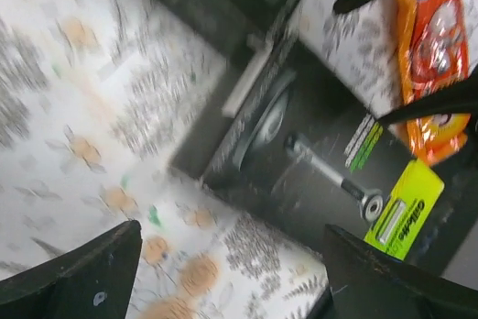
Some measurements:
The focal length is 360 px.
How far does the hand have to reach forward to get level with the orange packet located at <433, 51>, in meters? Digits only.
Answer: 0.183
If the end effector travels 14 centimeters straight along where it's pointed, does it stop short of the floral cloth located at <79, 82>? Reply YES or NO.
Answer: NO
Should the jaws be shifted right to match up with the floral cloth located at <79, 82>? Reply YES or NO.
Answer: NO
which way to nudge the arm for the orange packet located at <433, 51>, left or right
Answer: right
